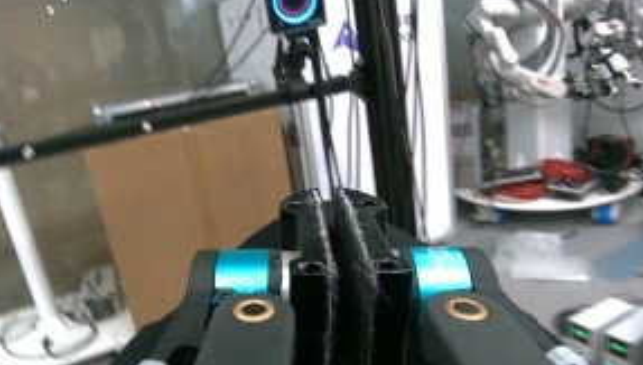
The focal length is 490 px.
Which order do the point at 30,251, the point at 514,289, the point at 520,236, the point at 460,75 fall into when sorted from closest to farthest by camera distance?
the point at 30,251 < the point at 514,289 < the point at 520,236 < the point at 460,75

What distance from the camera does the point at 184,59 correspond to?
95.80 inches

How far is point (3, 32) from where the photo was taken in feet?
6.713

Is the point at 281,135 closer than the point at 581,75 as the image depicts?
Yes

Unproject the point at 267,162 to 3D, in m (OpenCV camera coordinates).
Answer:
(-0.215, -0.078, 1.915)

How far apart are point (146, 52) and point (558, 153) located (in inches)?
89.30

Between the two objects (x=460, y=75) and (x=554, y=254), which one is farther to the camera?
(x=460, y=75)

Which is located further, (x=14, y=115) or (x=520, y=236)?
(x=520, y=236)

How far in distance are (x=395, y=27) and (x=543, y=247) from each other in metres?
1.582

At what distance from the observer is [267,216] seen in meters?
1.956

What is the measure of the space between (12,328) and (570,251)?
2583mm

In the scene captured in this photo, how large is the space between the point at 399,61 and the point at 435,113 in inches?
38.55

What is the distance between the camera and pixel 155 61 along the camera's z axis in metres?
2.370

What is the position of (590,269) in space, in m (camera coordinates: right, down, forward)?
(1.133, 0.374, 2.149)

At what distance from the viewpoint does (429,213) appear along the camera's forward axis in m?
2.330

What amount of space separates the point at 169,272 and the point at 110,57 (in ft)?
3.680

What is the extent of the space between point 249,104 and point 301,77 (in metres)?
0.142

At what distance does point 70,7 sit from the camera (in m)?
2.156

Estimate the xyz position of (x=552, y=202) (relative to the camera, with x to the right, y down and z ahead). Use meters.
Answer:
(1.156, 0.106, 2.560)

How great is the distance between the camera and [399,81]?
1264mm

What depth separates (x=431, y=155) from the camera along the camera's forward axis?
2228 millimetres

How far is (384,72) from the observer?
125.4 centimetres

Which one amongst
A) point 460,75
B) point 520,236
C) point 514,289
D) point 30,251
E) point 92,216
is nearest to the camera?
point 30,251
